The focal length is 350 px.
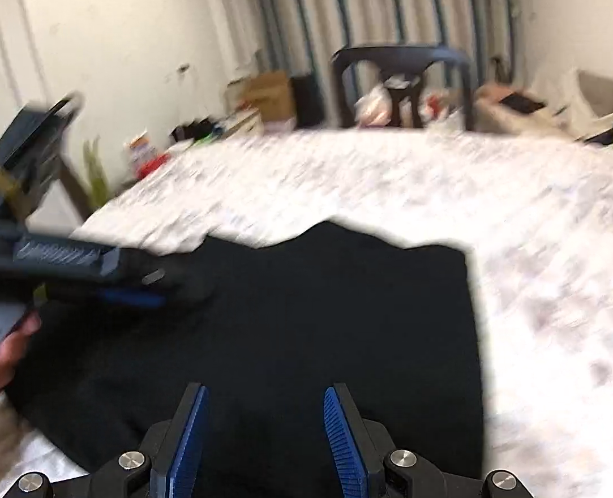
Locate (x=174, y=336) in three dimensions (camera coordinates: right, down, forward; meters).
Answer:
(-0.069, 0.045, 0.170)

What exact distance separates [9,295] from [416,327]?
20.9 centimetres

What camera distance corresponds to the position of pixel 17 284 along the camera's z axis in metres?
0.128

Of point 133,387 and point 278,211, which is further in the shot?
point 278,211

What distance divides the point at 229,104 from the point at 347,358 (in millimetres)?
3488

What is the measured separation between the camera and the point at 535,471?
0.104 m

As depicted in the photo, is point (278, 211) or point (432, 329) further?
point (278, 211)

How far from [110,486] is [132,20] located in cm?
269.2

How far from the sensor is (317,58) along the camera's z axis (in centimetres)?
369.1

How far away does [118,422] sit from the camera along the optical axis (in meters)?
0.125

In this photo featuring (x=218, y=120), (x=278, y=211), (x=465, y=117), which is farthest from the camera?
(x=218, y=120)

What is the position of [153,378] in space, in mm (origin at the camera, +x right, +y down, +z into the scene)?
(-73, 61, 146)

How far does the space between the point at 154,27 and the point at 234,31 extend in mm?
1506

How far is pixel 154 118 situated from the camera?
6.993 ft

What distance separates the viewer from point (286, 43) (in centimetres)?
365.7

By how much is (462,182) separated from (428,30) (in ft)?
13.081

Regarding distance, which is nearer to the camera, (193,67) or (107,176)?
(107,176)

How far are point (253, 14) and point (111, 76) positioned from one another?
2.568 meters

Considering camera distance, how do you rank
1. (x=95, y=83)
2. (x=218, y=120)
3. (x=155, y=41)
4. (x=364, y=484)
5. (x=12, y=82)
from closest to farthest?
1. (x=364, y=484)
2. (x=12, y=82)
3. (x=95, y=83)
4. (x=155, y=41)
5. (x=218, y=120)

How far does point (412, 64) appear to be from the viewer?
0.756 m

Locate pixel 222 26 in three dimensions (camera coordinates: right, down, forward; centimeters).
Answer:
(-77.5, -238.7, 306.1)

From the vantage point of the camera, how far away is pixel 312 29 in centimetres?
349.1

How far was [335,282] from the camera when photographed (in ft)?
0.654
